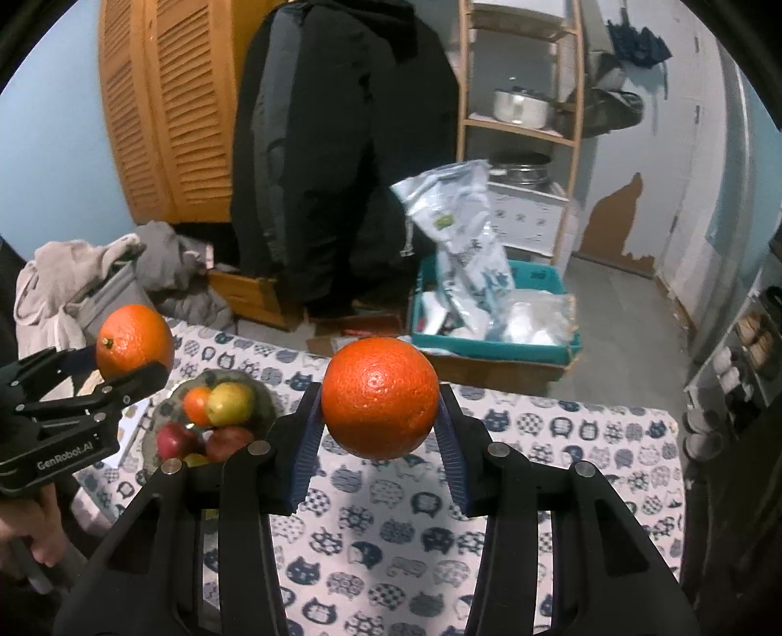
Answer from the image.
(1) If the red apple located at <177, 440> swapped spots with whatever lies at the centre of the frame, would the centre item head right or left?
Solution: Left.
(2) Flicking between left and right images of a stereo camera here, which would appear to jump more: the dark orange located at <381, 389> or the red apple?
Solution: The dark orange.
(3) If the arms must not cross, with one working from the image's left and the other from its right, which object goes to the left arm, the dark orange located at <381, 389> or the red apple?
Solution: The red apple.
(4) Suppose a robot must pull the teal box located at <528, 274>, not push it, so it ends up further off-centre in the image. Which side of the teal box located at <528, 274> should the gripper hold, left or right?
Solution: Right.
(5) If the camera may only move in a straight line, which of the dark orange located at <381, 389> or the red apple is the longer trip to bump?
Solution: The red apple.
